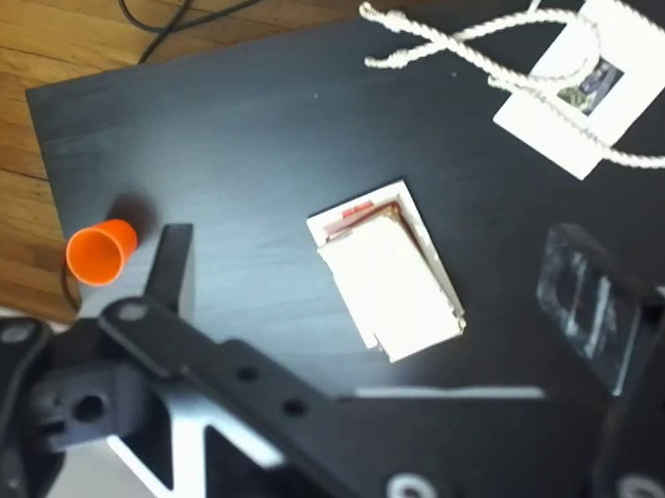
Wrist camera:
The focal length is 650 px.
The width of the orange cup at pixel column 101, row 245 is 9.4 cm.
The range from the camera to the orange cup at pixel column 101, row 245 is 88.4 cm.
